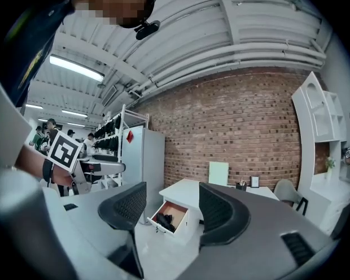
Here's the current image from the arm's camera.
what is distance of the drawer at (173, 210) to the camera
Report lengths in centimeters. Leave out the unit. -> 82.7
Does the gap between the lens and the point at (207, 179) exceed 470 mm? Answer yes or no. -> Yes
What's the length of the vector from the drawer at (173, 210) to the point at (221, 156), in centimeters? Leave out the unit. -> 91.7
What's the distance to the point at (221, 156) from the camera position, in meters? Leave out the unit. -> 1.104
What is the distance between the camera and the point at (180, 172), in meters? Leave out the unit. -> 1.389
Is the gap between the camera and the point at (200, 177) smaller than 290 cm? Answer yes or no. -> Yes
